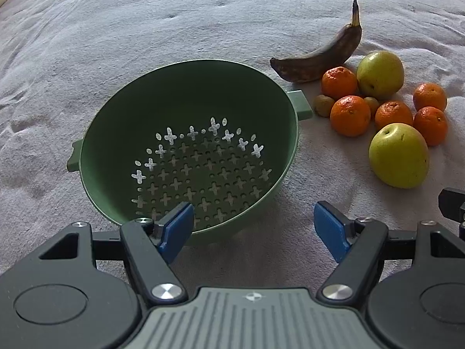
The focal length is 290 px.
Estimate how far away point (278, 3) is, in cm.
52.6
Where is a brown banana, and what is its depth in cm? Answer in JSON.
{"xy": [306, 68], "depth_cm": 36.2}
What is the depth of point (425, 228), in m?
0.086
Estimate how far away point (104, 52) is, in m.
0.470
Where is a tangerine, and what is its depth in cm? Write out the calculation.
Location: (349, 117)
Edges: (350, 95), (350, 136)
Apparent span = 136 - 95 = 41 px
Physical span ≈ 4.6 cm
Distance from the camera = focal length · physical span / apparent span = 290 · 4.6 / 41 = 32.5 cm
